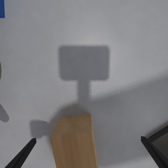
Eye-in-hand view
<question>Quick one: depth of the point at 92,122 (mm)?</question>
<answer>About 145 mm.</answer>
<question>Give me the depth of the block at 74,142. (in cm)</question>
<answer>About 10.6 cm.</answer>
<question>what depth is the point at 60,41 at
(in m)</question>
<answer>About 0.130 m.</answer>
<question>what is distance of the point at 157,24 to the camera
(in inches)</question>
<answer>About 4.9 in.</answer>
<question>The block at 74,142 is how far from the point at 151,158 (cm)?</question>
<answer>About 11.0 cm.</answer>
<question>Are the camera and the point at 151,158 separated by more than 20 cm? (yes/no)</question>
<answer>No.</answer>
